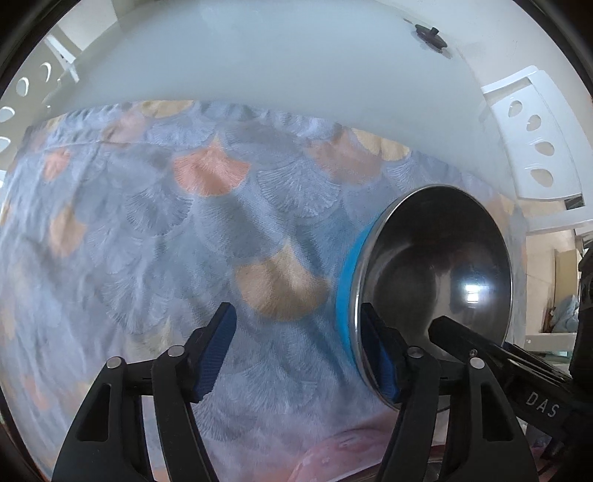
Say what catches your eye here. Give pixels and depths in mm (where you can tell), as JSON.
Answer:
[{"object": "fan-patterned tablecloth", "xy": [148, 230], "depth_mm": 130}, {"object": "blue band", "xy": [348, 296]}]

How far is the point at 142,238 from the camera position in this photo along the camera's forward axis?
12.8 cm

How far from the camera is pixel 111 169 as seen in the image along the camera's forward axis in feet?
0.43

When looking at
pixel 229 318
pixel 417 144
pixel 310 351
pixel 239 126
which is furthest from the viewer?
pixel 417 144

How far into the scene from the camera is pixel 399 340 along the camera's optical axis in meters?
0.08

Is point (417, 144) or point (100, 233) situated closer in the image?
point (100, 233)

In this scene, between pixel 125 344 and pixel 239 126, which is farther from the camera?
pixel 239 126

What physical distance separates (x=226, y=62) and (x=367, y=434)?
34.8 cm

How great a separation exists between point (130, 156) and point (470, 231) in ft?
0.82

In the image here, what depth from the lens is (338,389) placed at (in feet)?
0.42

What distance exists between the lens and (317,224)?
0.15m

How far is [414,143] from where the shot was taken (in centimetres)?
17.5

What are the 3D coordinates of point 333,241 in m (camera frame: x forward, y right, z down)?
(0.147, 0.025, -0.004)

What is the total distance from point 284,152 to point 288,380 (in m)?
0.15

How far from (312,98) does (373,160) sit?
75 mm

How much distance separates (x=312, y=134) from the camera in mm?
158

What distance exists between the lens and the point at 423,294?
139 millimetres

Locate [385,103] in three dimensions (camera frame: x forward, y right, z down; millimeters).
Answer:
(179, 89, -142)
